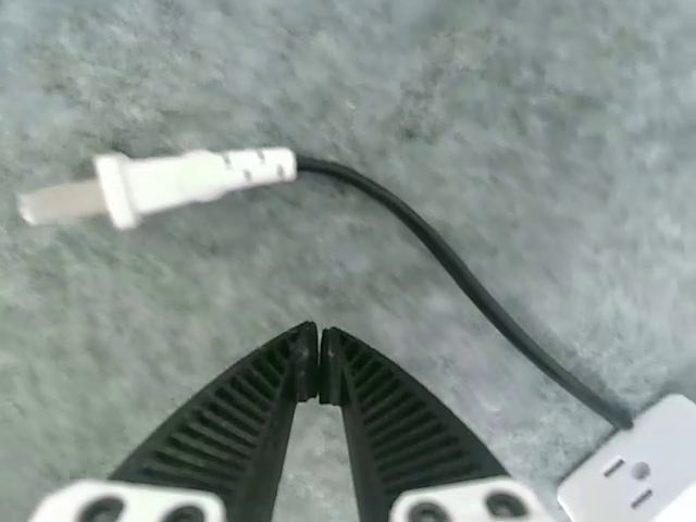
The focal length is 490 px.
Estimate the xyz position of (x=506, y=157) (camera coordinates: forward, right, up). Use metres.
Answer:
(0.124, 0.037, 0.026)

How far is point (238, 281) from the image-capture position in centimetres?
12.4

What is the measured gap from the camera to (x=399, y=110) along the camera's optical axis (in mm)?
117

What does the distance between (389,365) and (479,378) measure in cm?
4.4

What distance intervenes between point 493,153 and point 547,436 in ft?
0.290

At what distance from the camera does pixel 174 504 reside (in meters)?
0.072

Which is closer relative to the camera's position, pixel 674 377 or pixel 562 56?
pixel 562 56

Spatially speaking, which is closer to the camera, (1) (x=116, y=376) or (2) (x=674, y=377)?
(1) (x=116, y=376)

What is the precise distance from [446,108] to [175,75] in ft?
0.205

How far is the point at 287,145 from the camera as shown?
116 mm

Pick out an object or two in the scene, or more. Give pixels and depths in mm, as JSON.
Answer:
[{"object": "socket", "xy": [642, 473], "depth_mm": 138}, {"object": "white two-prong plug", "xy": [186, 183], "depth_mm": 100}]

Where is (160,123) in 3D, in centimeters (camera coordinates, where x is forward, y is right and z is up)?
(11.1, -4.5, 3.1)

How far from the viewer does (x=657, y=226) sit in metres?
0.134

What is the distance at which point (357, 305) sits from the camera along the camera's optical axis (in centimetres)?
13.0

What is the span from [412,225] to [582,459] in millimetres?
96

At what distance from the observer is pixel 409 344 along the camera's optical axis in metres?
0.136

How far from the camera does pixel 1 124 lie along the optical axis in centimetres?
10.7

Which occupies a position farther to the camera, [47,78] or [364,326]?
[364,326]
